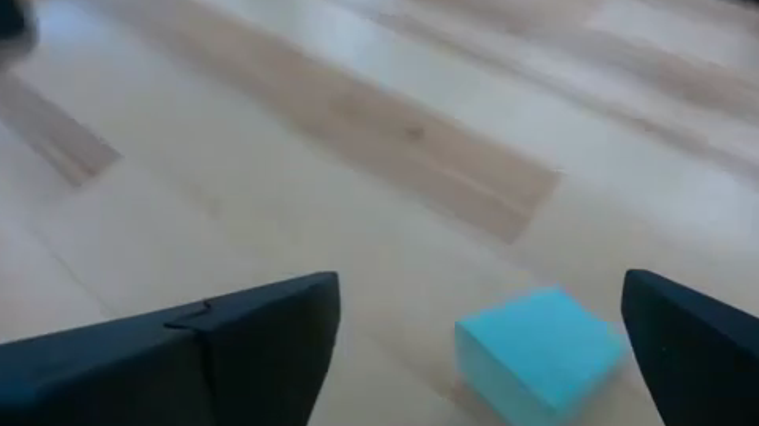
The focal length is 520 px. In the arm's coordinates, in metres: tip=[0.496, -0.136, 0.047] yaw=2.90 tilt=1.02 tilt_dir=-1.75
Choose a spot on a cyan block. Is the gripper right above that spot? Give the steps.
Cyan block: at (541, 352)
Going straight down, the gripper lands at: (485, 345)
Gap right in the picture ≈ 0.014 m
Gap up in the picture ≈ -0.002 m
Picture right, in the arm's axes = (cos(yaw), sin(yaw)) = (cos(2.90), sin(2.90)) = (-0.971, 0.239)
Picture up, in the arm's axes = (-sin(yaw), cos(yaw)) = (-0.239, -0.971)
Move = gap right × picture right + gap up × picture up = 0.014 × (-0.971, 0.239) + (-0.002) × (-0.239, -0.971) = (-0.013, 0.005) m
Target = tip + move = (0.496, -0.136) + (-0.013, 0.005) = (0.483, -0.131) m
Distance to move = √((-0.013)² + 0.005²) = 0.014 m
Lined up (within 0.02 m)? 0.014 < 0.02, so yes
